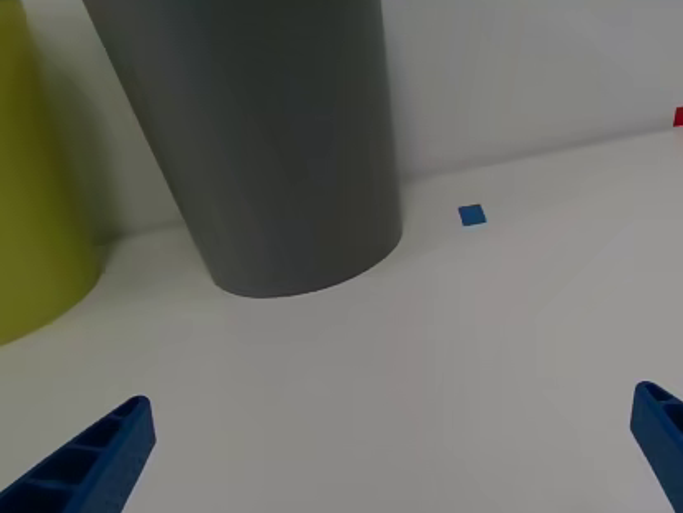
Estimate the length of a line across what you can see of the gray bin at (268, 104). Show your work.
True span ≈ 16.2 cm
Opposite edges: (149, 139), (388, 96)
Apparent span = √((388 - 149)² + (139 - 96)²) = 243 px
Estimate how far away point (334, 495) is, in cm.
28.1
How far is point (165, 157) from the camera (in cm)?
42.6
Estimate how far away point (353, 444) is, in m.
0.308
